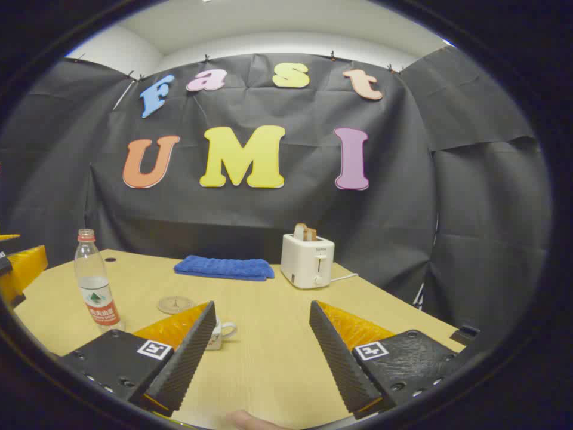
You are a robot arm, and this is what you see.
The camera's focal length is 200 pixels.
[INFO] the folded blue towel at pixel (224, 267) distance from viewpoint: 69.4 centimetres
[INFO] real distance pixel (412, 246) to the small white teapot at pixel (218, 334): 92.9 centimetres
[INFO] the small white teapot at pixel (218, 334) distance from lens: 24.2 centimetres
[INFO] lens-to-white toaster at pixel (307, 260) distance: 55.9 centimetres
